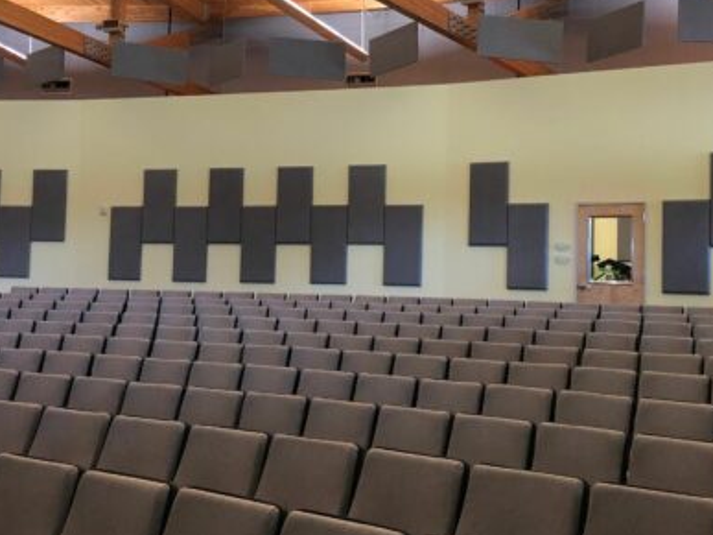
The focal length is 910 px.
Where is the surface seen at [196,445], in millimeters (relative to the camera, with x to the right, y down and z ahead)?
(-571, 635, 3278)

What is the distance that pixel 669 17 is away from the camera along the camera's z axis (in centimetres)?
1083

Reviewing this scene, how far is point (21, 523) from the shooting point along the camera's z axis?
8.92 ft

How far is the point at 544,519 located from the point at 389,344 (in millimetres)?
3188

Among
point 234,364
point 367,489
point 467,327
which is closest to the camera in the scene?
point 367,489

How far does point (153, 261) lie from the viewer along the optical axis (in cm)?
1199

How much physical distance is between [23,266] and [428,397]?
9.48 m

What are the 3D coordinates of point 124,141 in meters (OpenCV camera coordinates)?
(-3.08, -1.68, 12.23)

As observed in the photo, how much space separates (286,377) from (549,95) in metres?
6.63

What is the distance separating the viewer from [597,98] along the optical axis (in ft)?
32.2

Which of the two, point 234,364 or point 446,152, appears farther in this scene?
point 446,152

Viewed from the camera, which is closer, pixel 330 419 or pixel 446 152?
pixel 330 419

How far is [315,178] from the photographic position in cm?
1136

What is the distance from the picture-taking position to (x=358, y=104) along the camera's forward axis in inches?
441

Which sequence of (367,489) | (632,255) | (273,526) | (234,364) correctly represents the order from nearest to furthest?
(273,526)
(367,489)
(234,364)
(632,255)

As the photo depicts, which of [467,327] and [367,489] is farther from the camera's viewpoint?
[467,327]

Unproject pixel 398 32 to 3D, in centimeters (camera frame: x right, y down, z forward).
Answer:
(50, -277, 1068)

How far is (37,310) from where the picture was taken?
8.12 meters

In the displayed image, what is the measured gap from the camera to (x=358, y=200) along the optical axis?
11071mm

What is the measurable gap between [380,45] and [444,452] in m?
8.19

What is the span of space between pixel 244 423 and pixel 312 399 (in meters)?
0.33

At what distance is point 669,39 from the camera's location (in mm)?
10864

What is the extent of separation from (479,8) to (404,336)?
547cm
